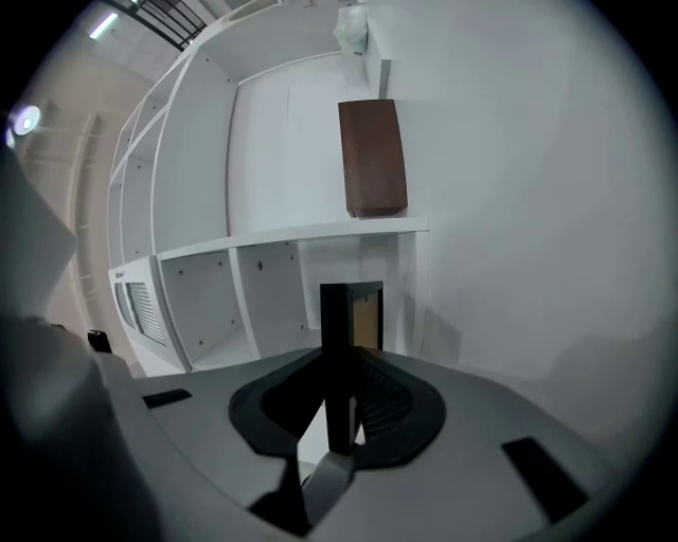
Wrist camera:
[INFO] 3D dist the spot at pixel <274, 299> to the spot at pixel <411, 155>: 33.7 centimetres
[INFO] depth at the spot at pixel <404, 324>: 24.9 centimetres
[INFO] distant one of the spot at pixel <271, 344>, the spot at pixel <433, 132>: the spot at pixel <271, 344>
[INFO] Euclidean the spot at pixel <271, 344>–the spot at pixel <433, 132>: 38.5 centimetres
[INFO] the spot at pixel <274, 299> camera range: 29.9 centimetres
[INFO] sensor-to-spot at pixel <411, 155> distance: 18.6 centimetres
[INFO] camera-to-spot at pixel <397, 329> distance: 29.8 centimetres
[INFO] spatial distance the spot at pixel <404, 324> to the spot at pixel <397, 329>: 5.8 centimetres
